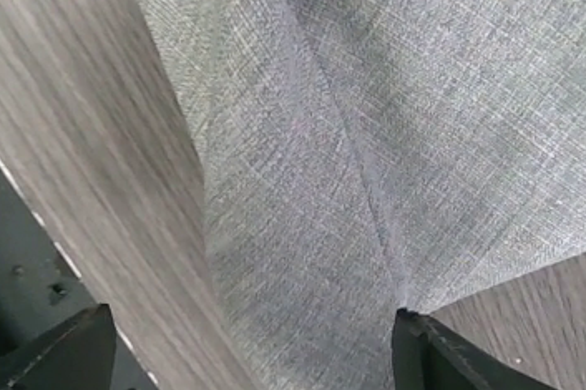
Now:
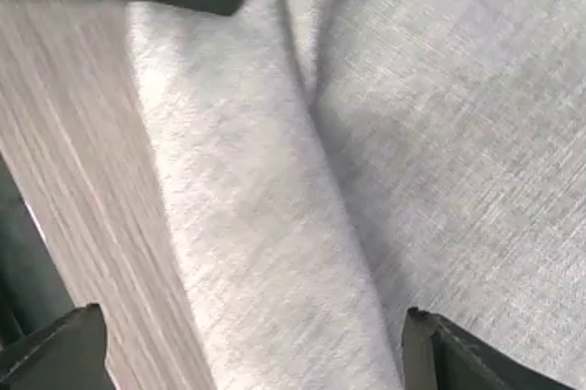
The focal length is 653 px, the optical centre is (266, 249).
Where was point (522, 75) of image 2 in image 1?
out of view
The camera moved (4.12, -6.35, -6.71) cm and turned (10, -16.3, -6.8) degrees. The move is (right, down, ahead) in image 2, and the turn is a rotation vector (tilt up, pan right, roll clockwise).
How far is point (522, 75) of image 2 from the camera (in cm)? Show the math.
Match in image 1: out of view, so can't triangulate
Estimated depth ≈ 19.0 cm
